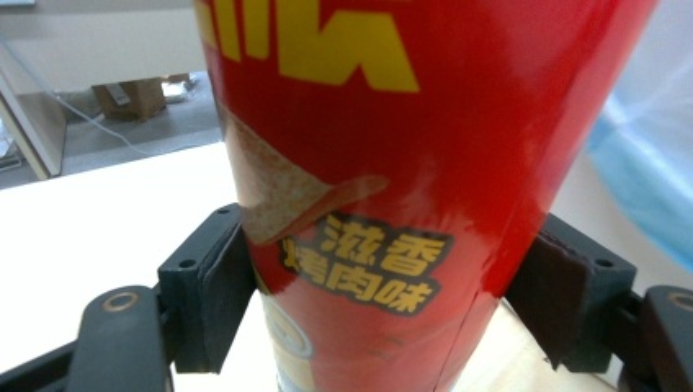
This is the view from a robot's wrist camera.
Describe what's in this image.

A black two-fingered gripper is holding a red cylindrical container with yellow lettering and Chinese text, with a white surface and a cardboard box on the floor behind it.

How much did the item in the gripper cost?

Can't tell from the photo.

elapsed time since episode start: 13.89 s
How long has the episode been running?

It's been running for 13.89 s.

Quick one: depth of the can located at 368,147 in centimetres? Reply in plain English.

Maybe 4.4 cm.

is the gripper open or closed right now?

Open around the held item, not fully shut.

